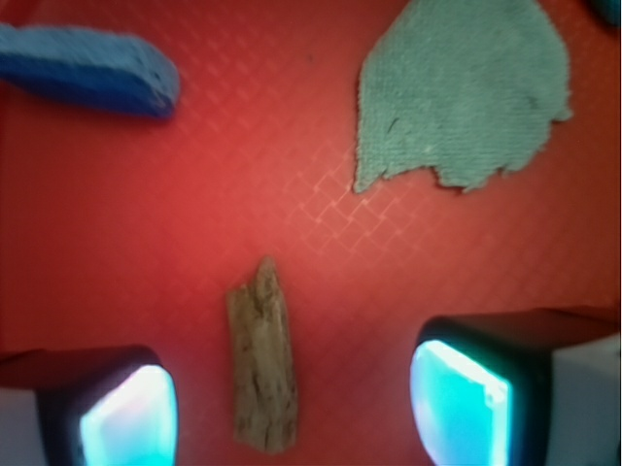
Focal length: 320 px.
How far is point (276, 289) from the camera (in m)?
0.106
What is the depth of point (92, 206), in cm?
11.9
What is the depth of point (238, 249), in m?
0.117
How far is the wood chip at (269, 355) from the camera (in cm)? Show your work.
Real size ≈ 2.0 cm
Endpoints: (233, 357), (290, 354)
Apparent size = √((290 - 233)² + (357 - 354)²) = 57 px
Depth = focal length × real size / apparent size = 320 × 2.0 / 57 = 11.2 cm
